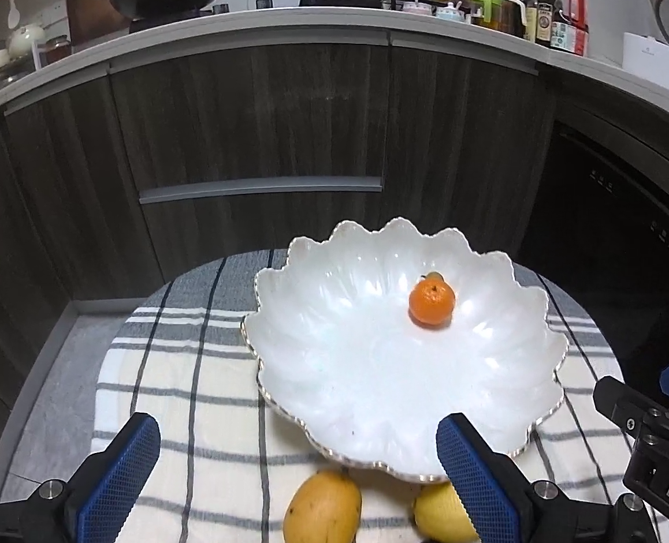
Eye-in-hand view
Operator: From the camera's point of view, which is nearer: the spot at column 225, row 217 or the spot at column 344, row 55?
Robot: The nearer one is the spot at column 344, row 55.
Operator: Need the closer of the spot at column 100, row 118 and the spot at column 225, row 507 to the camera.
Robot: the spot at column 225, row 507
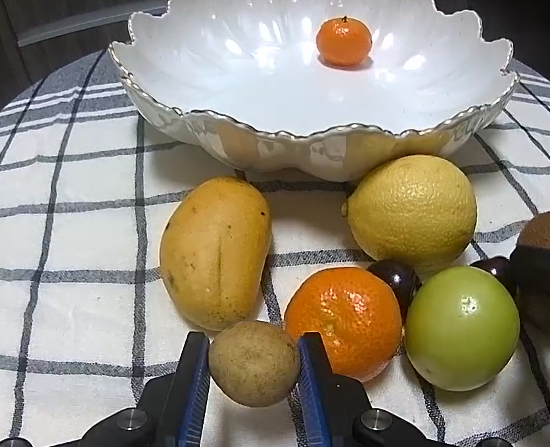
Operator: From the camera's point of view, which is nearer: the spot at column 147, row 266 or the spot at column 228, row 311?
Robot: The nearer one is the spot at column 228, row 311.
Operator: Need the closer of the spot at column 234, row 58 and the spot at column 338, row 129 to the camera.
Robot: the spot at column 338, row 129
